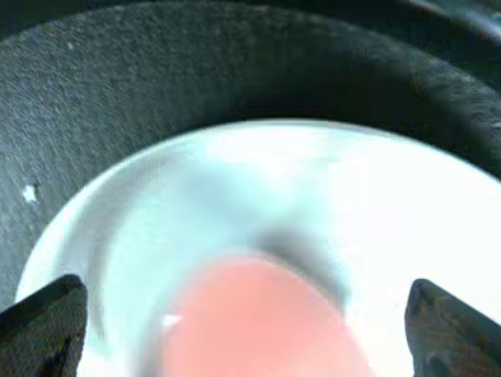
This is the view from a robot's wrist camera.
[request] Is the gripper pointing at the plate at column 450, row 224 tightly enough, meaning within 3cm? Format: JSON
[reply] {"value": false}
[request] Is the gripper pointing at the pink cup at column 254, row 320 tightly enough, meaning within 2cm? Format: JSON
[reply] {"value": false}
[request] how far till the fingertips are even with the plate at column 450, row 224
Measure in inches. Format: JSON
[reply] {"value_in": 1.1}
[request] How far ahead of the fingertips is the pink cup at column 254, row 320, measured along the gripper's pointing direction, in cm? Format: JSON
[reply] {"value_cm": 3.5}
